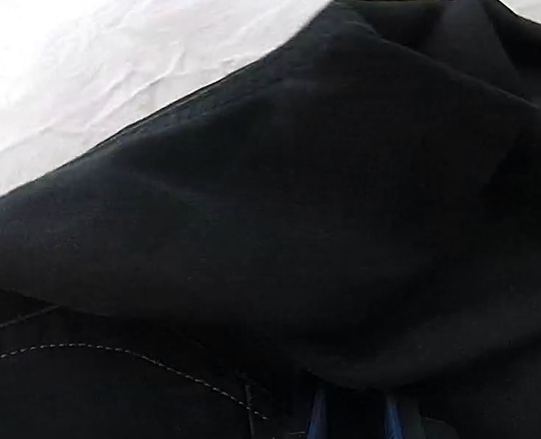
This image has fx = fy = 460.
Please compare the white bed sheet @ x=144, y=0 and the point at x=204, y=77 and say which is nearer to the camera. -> point at x=204, y=77
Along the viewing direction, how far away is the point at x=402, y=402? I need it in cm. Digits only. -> 10.2
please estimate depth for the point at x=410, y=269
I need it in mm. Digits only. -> 113
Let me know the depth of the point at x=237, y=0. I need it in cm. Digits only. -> 22.4
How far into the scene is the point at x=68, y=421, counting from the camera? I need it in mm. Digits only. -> 114
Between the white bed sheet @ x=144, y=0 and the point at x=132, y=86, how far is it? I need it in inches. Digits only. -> 2.9
